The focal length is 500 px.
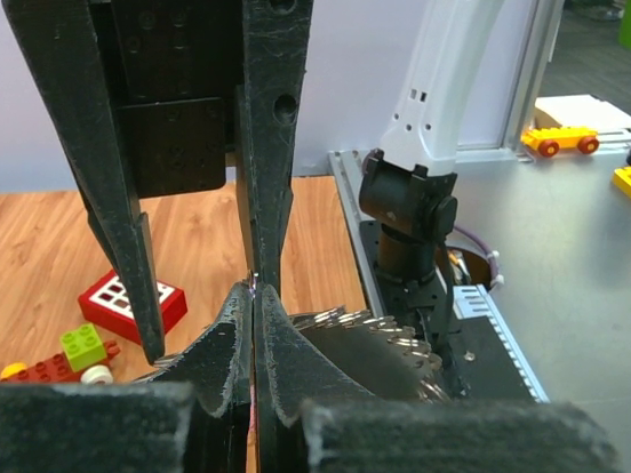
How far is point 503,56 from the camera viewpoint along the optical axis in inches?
30.00

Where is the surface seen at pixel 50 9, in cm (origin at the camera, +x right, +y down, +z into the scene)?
(-7.1, -6.1, 12.4)

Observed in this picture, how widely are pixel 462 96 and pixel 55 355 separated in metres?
0.44

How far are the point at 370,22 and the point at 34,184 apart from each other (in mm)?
604

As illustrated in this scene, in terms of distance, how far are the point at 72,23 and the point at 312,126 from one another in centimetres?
68.9

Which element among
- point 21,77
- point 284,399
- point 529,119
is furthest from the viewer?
point 529,119

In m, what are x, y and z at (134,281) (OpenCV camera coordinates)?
(-0.058, 0.015, 0.154)

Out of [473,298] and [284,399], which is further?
[473,298]

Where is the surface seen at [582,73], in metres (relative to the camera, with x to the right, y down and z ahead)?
(1.727, -1.064, 3.416)

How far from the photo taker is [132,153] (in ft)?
0.60

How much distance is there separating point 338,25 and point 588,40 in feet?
13.29

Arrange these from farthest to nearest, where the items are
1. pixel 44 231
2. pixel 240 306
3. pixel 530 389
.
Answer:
1. pixel 44 231
2. pixel 530 389
3. pixel 240 306

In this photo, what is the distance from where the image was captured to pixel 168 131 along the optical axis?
0.18m

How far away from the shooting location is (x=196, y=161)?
0.646 ft

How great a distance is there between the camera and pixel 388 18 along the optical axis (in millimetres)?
722

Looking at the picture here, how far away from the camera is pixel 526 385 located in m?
0.46

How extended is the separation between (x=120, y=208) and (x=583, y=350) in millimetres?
486

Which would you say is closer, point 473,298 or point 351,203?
point 473,298

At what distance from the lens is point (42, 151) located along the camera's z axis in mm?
764

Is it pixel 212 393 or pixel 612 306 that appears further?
pixel 612 306

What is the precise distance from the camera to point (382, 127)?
2.697 ft

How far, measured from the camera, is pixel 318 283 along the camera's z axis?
57.1 centimetres

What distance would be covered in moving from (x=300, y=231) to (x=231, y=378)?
1.890ft
